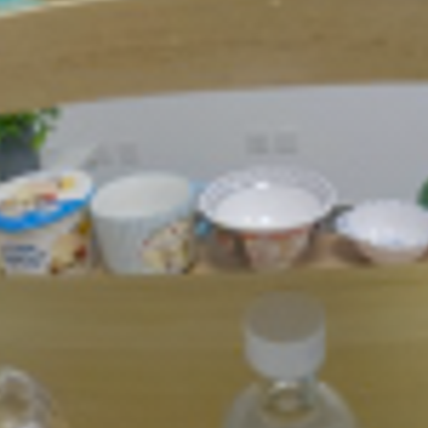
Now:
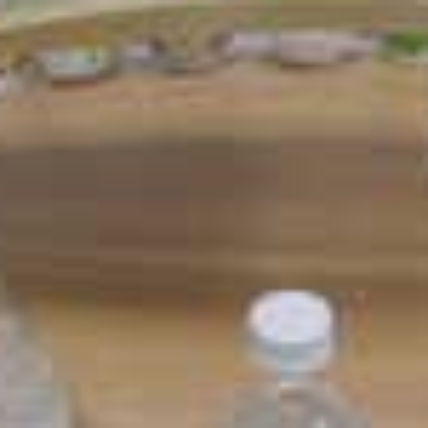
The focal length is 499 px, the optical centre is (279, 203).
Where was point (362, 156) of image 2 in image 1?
out of view
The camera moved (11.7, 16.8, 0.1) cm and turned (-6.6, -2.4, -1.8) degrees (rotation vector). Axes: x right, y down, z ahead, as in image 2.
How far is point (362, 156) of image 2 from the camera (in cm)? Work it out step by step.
In image 1: out of view, so can't triangulate
Depth by eye ≈ 38.1 cm
